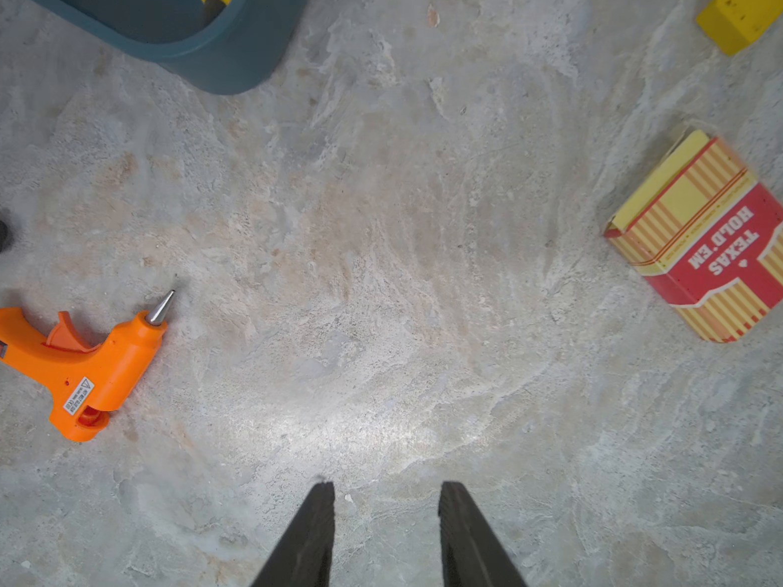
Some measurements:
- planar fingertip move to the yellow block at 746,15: 0.193 m to the right, then 0.137 m up
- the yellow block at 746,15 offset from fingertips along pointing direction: 0.168 m
